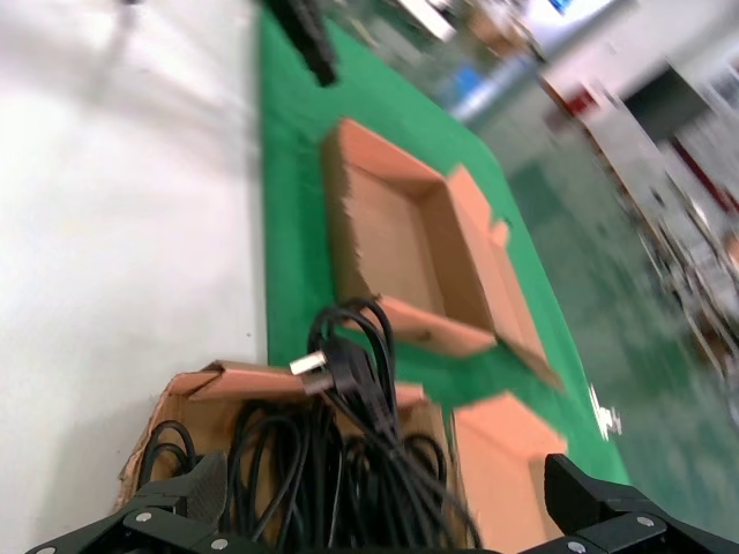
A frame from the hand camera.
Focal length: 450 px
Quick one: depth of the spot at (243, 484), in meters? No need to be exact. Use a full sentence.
The spot at (243, 484) has a depth from the camera of 0.3 metres.

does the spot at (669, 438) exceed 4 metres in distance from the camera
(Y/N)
N

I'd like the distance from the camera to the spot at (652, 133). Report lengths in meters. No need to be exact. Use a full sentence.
The estimated depth of the spot at (652, 133) from the camera is 5.8 metres.

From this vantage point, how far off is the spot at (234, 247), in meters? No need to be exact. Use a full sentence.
The spot at (234, 247) has a depth from the camera of 0.4 metres.

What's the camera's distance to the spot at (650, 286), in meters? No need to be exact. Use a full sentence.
From where the picture was taken, the spot at (650, 286) is about 4.5 metres away.

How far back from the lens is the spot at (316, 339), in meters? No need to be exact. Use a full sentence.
The picture puts the spot at (316, 339) at a depth of 0.3 metres.

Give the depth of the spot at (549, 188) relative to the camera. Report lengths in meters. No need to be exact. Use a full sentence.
Measured from the camera, the spot at (549, 188) is 4.4 metres away.

